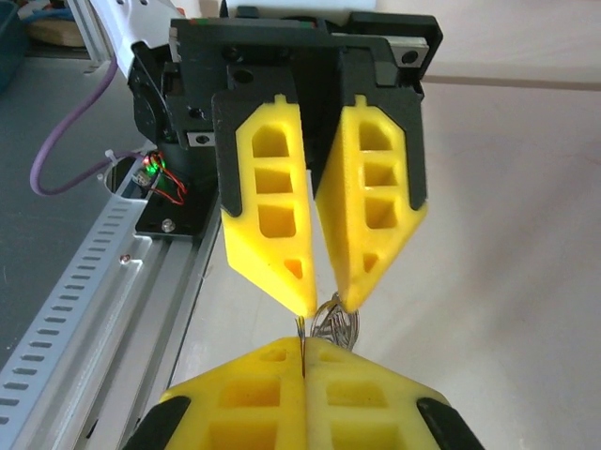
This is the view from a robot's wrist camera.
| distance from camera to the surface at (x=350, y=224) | 110 millimeters. |
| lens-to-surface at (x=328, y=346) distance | 85 millimeters. |
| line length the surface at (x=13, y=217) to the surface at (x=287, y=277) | 412 millimeters. |
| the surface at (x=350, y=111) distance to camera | 116 millimeters. |
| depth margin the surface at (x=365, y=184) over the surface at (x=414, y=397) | 54 millimeters. |
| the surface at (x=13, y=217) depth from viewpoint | 386 millimeters. |
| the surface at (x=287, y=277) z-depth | 102 millimeters. |
